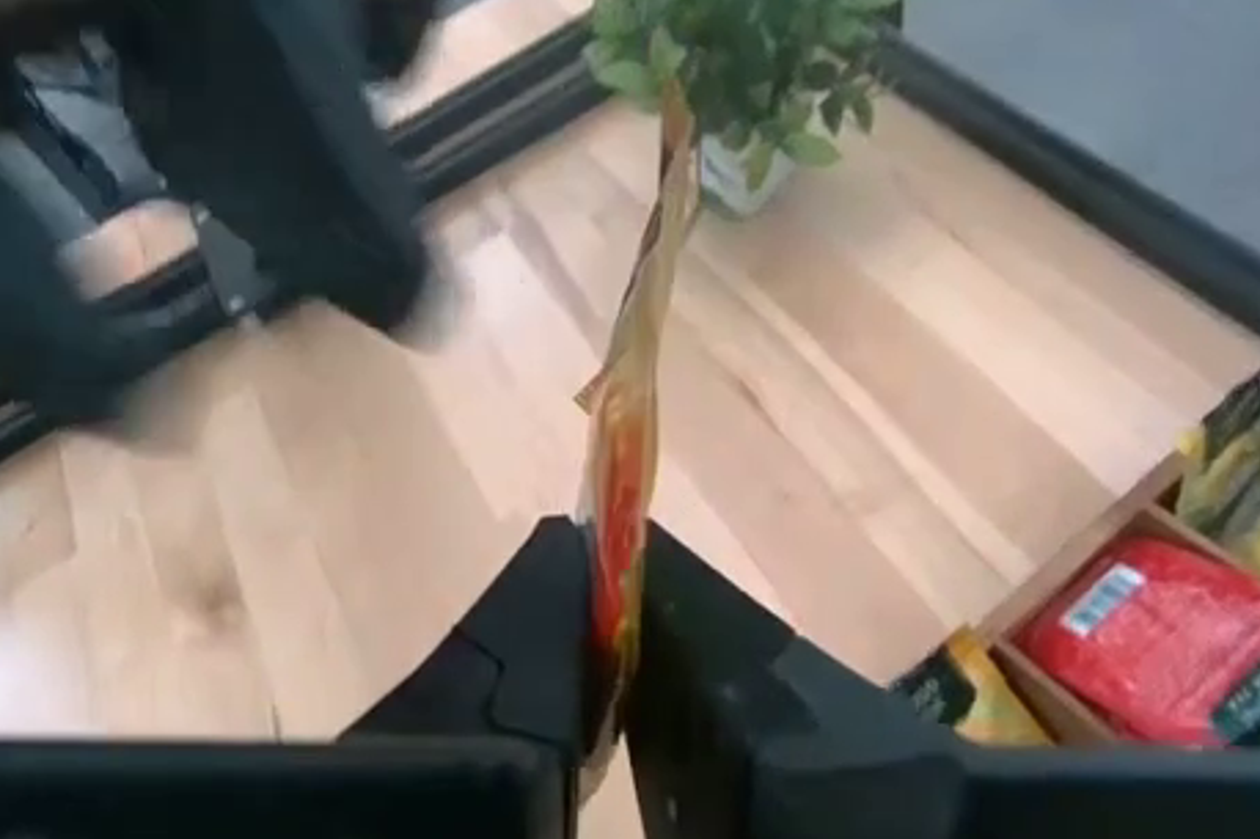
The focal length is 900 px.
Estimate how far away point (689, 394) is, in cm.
46.8
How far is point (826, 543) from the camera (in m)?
0.40
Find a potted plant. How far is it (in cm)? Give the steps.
Pixel: (735, 12)
Edges: (592, 72), (873, 72)
Size in pixels = 873 - 592 = 281 px
Real size: about 14.0 cm
Depth = focal length * real size / size in pixels = 900 * 14.0 / 281 = 44.8 cm
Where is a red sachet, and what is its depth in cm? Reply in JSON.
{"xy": [1214, 661], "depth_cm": 27.9}
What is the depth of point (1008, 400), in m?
0.41
